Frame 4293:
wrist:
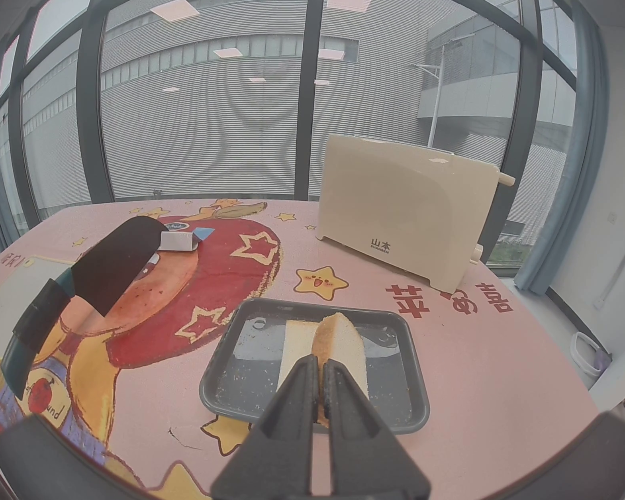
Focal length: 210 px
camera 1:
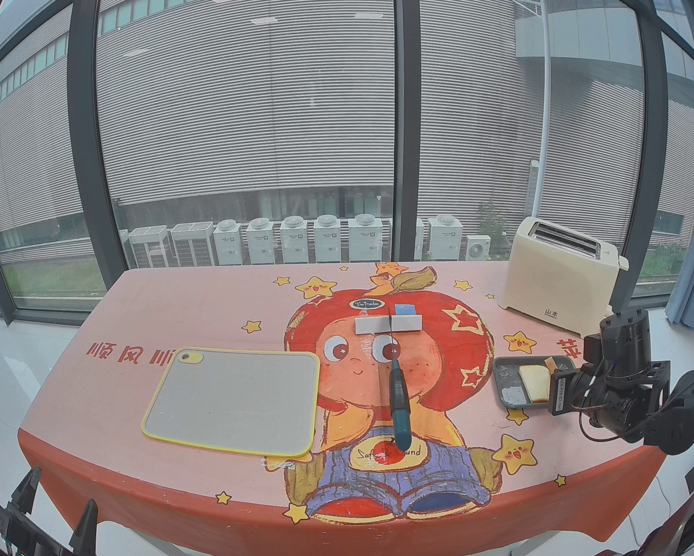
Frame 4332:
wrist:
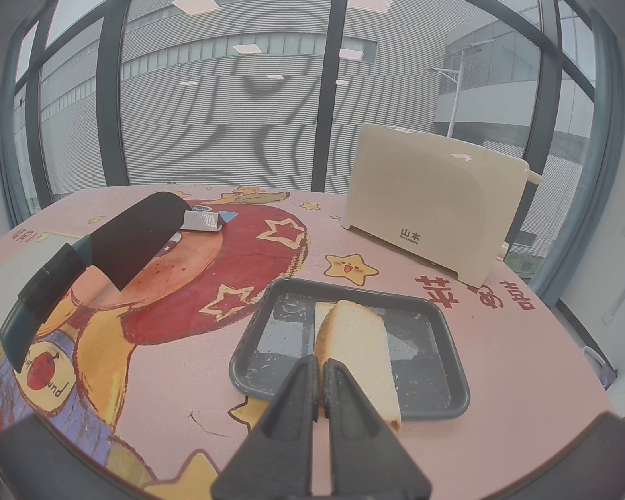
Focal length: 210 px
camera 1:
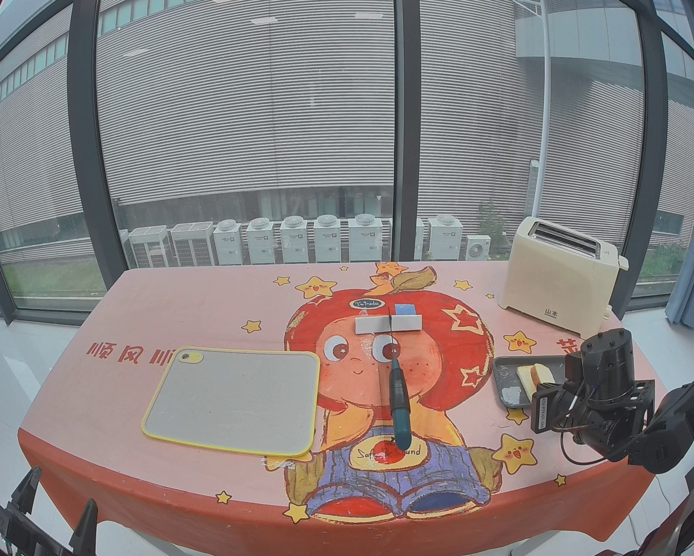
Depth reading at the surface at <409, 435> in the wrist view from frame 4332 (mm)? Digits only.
91
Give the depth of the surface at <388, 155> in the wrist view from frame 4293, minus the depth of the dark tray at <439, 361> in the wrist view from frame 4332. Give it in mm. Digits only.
89
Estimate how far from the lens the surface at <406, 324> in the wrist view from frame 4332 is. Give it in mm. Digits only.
166
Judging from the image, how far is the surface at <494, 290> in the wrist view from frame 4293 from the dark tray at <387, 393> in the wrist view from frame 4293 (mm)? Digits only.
250
